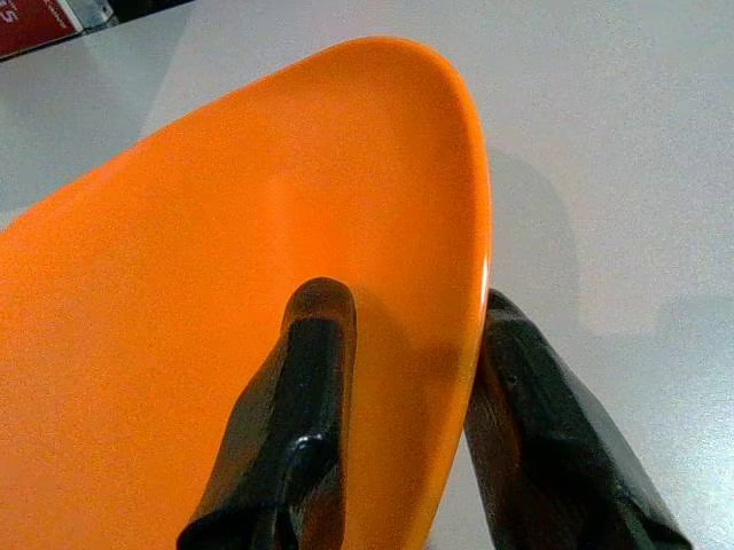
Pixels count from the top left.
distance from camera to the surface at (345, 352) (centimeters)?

About 7.3cm.

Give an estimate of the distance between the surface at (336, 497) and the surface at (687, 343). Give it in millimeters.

About 100mm.

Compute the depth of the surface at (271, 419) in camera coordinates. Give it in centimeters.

About 6.2cm.

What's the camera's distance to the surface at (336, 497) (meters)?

About 0.065m.

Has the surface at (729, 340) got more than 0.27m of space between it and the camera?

Nope.

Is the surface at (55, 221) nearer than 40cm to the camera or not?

Yep.

